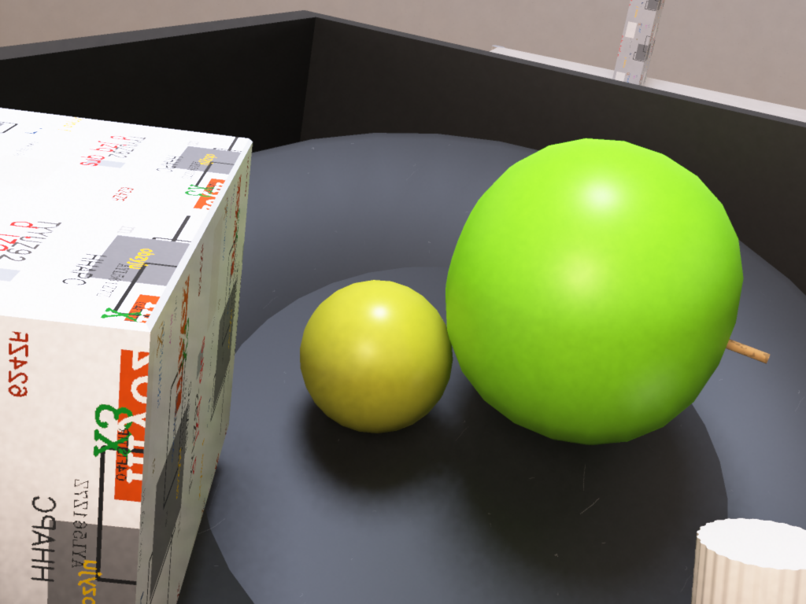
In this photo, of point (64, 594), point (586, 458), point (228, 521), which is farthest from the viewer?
point (586, 458)

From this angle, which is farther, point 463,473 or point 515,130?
point 515,130

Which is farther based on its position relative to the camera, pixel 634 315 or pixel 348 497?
pixel 348 497

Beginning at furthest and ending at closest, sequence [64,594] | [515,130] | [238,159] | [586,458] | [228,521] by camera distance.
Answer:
[515,130] > [586,458] > [228,521] > [238,159] > [64,594]

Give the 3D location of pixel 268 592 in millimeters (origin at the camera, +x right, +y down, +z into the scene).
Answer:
(-32, 68, 260)

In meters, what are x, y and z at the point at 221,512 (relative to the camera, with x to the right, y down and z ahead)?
(-0.045, 0.052, 0.273)

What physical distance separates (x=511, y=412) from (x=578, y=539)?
0.04 metres

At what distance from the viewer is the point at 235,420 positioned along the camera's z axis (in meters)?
0.29

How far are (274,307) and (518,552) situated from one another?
0.10 meters

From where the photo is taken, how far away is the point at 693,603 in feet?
0.83

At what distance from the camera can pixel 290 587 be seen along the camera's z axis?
0.858ft

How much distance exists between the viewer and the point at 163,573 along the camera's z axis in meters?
0.18

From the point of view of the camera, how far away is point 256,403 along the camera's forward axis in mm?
297

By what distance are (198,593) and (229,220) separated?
8.9 cm

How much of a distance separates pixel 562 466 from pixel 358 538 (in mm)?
60

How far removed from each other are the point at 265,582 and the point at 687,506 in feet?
0.37

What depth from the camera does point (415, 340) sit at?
0.891ft

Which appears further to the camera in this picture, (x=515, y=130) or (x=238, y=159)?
(x=515, y=130)

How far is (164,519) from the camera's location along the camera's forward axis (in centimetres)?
17.9

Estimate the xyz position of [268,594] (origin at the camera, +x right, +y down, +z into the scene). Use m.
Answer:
(-0.032, 0.069, 0.260)

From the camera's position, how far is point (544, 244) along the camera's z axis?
248 mm

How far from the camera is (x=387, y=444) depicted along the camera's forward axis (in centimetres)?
29.4
